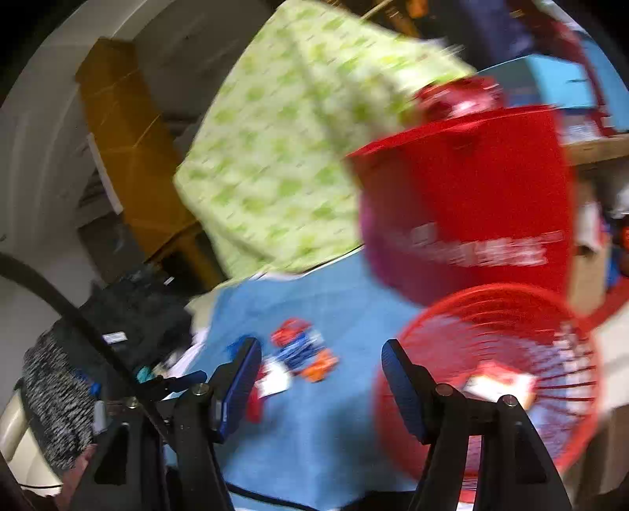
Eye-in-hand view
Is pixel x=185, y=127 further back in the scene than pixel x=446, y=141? Yes
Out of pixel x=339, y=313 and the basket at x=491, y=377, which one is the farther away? pixel x=339, y=313
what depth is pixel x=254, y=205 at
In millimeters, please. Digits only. 1151
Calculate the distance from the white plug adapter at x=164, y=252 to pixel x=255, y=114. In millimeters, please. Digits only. Not in the image
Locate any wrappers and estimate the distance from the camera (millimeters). x=298, y=357, 485 mm
